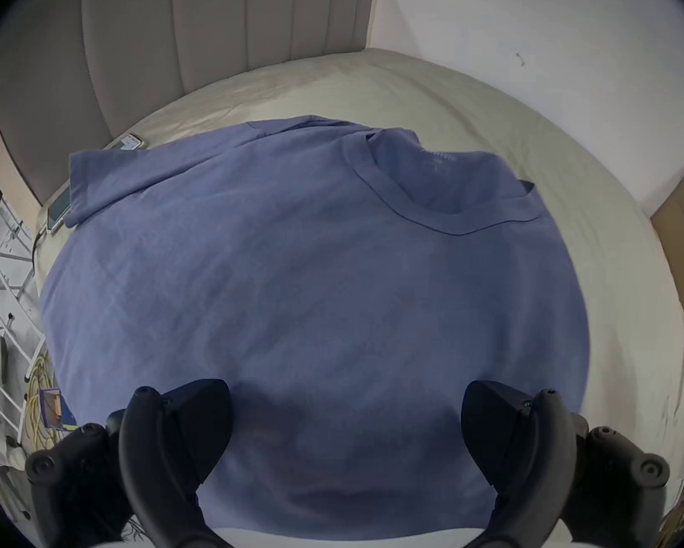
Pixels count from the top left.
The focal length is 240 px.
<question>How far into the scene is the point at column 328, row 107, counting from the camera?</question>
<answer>9.9 in</answer>
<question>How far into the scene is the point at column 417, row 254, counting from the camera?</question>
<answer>6.5 in</answer>
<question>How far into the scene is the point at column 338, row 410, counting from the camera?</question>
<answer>4.6 in</answer>
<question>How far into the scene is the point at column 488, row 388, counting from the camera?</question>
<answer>3.6 in</answer>
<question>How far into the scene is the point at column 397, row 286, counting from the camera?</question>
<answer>6.1 in</answer>
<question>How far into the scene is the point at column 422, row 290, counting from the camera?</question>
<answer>6.1 in</answer>
